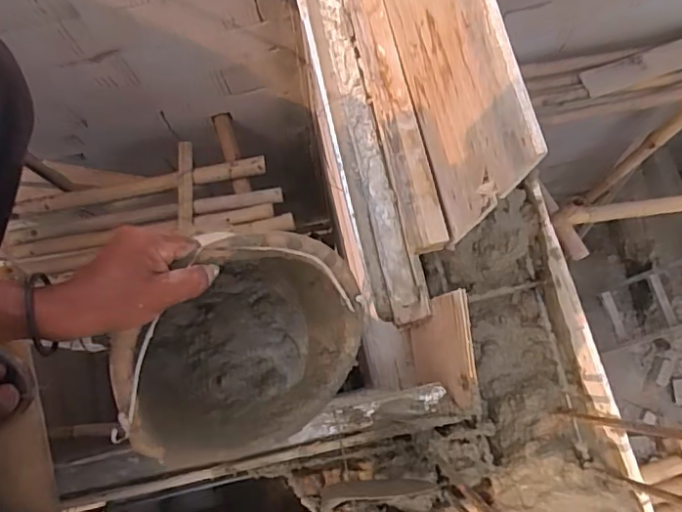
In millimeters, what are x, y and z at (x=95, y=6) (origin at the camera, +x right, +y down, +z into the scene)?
(-759, -771, 1694)

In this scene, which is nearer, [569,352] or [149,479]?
[149,479]

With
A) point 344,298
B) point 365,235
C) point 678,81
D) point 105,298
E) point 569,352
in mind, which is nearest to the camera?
point 105,298

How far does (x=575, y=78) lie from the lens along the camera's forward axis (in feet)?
7.900

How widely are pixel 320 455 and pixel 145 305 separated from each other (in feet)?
1.049

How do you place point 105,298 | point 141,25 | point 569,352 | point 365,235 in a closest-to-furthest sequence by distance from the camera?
point 105,298, point 569,352, point 365,235, point 141,25

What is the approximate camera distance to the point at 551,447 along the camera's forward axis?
0.624 m

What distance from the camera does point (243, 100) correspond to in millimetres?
2355

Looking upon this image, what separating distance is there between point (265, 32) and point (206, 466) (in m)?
1.718

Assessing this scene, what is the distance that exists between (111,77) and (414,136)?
1699 mm

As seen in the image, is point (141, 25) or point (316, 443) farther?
point (141, 25)

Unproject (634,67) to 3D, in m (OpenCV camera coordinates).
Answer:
(1.269, -0.813, 2.371)

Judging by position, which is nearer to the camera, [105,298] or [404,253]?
[105,298]

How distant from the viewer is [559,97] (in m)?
2.416

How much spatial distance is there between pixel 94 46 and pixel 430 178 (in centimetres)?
163.3

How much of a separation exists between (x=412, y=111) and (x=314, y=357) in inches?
12.01

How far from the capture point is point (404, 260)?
2.321 ft

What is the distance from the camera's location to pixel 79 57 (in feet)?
6.066

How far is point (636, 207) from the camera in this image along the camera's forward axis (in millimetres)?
2397

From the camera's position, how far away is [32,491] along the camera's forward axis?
0.577 m

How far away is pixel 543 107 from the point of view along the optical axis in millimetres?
2415

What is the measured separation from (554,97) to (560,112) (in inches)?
2.89

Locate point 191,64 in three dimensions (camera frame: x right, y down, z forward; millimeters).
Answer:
(-562, -716, 2055)
